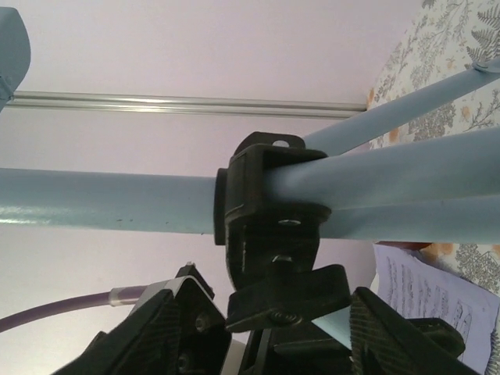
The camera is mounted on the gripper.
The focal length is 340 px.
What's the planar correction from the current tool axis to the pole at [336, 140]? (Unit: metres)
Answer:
0.030 m right; 0.027 m up.
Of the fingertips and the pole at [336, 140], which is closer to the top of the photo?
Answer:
The pole at [336, 140].
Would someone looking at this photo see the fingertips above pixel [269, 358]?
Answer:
Yes.
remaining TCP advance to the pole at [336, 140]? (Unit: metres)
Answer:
0.075 m.
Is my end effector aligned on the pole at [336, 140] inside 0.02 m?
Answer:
No.
